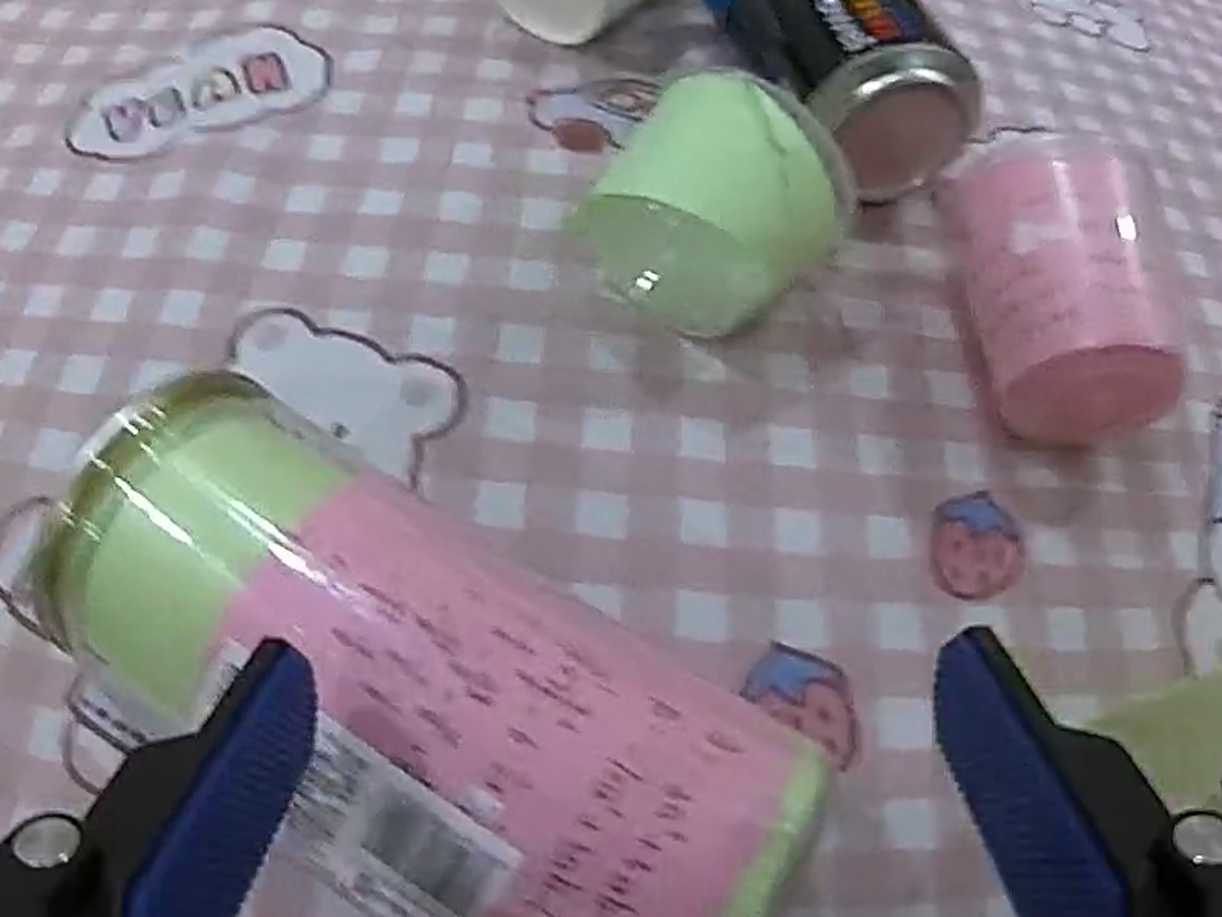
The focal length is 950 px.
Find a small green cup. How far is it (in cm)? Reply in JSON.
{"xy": [711, 223], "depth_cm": 21.9}
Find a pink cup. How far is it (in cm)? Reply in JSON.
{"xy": [1066, 306], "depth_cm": 21.8}
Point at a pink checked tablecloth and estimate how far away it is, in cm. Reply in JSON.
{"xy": [120, 275], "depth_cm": 24.8}
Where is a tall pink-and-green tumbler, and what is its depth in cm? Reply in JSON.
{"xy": [444, 719], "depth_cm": 12.6}
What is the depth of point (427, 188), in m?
0.281
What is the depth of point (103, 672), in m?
0.150
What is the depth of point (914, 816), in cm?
18.8
